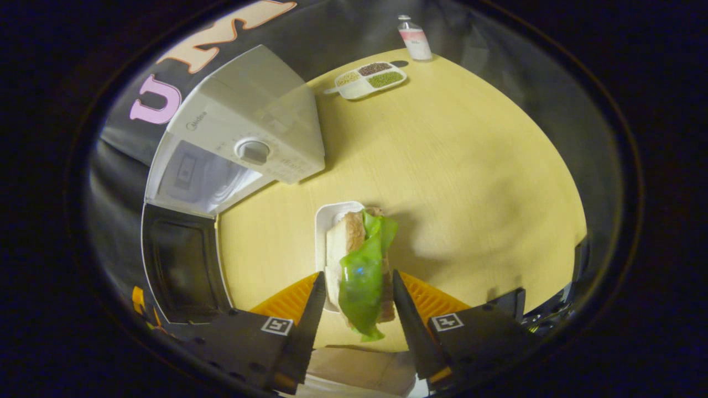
Taking 50 cm as the threshold, is point x=435, y=94 beyond it from the camera?
no
How far away from the viewer does point x=213, y=258 sit in centimeters? No need to be exact.
35 cm
Please tell me the depth of point x=209, y=179 as seen from the camera. Measure in centimeters. No need to be exact.
39 cm
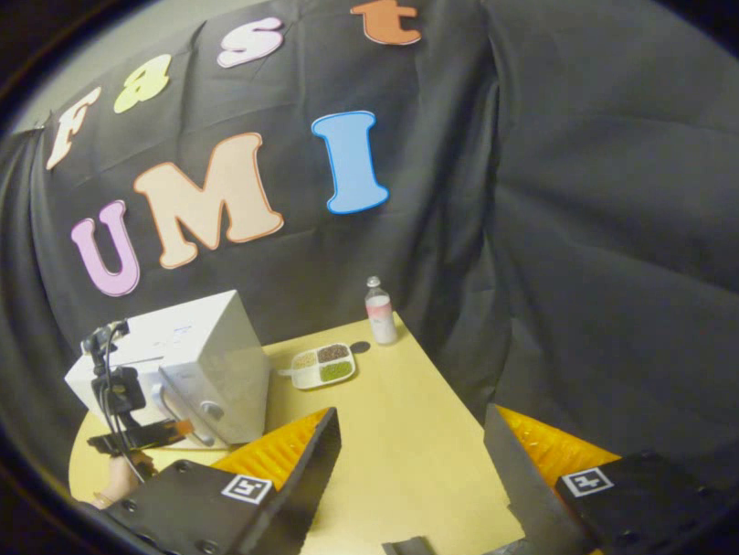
Taking 200 cm as the threshold, is point x=459, y=324 beyond it from the camera?
no
How far away from the viewer does point x=214, y=200 sit in centimeters? No need to be exact.
62 cm
Please tell me the depth of point x=307, y=320 as seen from the camera. Measure in centimeters. No need to be exact.
81 cm
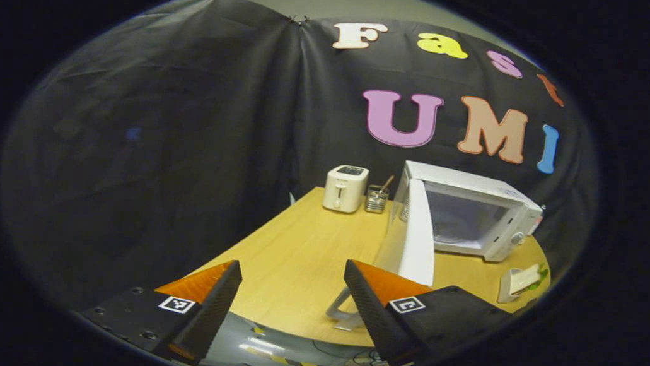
Taking 30 cm as the threshold, is point x=342, y=236 beyond it from the camera?
yes
How far away from the viewer does point x=294, y=132 sit in centimeters? No need to be exact.
89 cm
Please tell me the depth of point x=224, y=59 as seen from the camera. Measure in centimeters. No need to be exact.
47 cm
